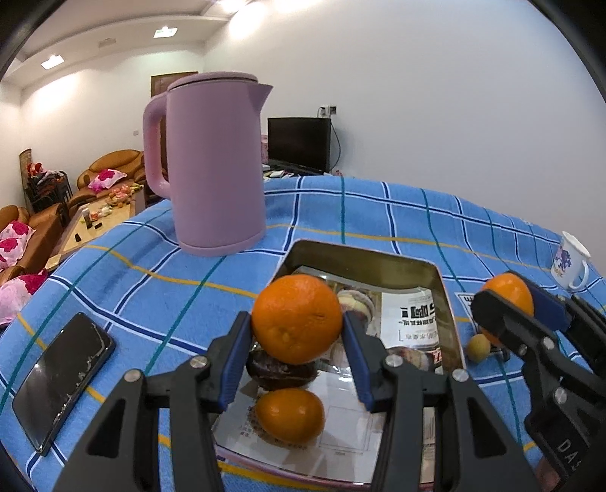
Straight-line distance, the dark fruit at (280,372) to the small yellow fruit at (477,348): 0.172 m.
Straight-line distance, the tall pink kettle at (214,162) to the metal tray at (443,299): 0.273 m.
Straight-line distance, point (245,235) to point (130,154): 3.800 m.
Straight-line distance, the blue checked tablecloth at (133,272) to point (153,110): 0.224 m.
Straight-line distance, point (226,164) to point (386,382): 0.258 m.
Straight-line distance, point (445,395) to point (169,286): 0.259 m.
